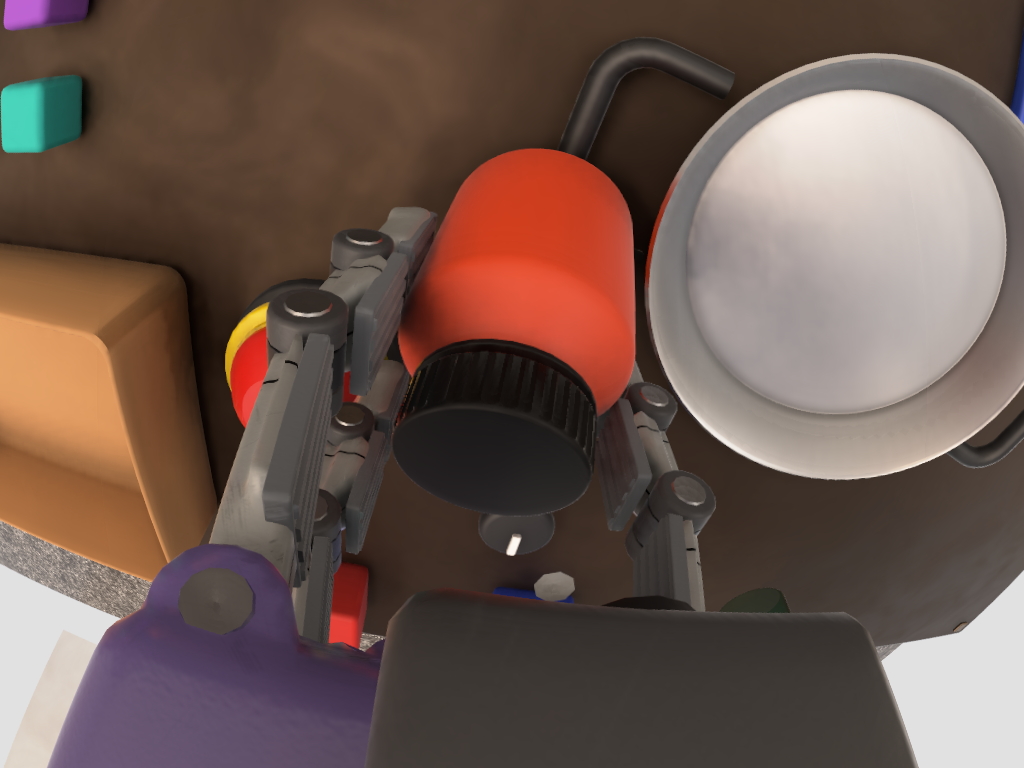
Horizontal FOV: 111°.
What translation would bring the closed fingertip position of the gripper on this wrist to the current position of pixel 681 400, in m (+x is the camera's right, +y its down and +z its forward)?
(0.066, 0.010, 0.036)

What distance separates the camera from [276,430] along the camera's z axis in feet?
0.205

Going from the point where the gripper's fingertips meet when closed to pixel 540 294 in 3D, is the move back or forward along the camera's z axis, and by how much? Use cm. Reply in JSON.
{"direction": "back", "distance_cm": 4.6}

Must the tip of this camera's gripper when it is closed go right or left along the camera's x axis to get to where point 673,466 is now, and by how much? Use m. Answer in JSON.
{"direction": "right", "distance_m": 0.044}

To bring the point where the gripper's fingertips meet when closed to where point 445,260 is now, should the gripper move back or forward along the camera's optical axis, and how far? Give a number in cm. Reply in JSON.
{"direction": "back", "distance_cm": 3.9}

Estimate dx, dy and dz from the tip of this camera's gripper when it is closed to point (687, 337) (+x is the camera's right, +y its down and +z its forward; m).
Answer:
(0.070, -0.014, 0.040)

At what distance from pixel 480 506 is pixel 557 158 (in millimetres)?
98

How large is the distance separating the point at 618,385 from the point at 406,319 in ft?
0.173

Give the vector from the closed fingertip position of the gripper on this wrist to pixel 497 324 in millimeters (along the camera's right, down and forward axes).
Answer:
(0, -9, -46)

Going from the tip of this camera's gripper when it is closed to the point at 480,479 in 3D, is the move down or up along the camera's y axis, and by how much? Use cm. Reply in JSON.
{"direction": "down", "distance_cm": 2.4}

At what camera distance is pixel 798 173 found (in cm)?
15.3

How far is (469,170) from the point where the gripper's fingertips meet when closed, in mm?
72

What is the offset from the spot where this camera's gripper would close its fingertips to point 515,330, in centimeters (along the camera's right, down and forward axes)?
(0.4, -0.7, -4.6)

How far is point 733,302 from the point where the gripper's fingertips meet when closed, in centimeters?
9.9

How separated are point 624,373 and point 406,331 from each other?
0.053 m

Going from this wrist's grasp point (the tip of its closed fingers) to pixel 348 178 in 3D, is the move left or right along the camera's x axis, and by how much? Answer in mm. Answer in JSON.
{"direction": "left", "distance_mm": 54}

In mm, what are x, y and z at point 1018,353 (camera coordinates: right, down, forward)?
(197, -12, 138)

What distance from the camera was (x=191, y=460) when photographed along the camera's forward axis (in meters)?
0.218

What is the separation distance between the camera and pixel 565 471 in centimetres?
10.5

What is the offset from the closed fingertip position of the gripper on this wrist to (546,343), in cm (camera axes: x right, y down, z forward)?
(1.0, -0.5, -4.5)
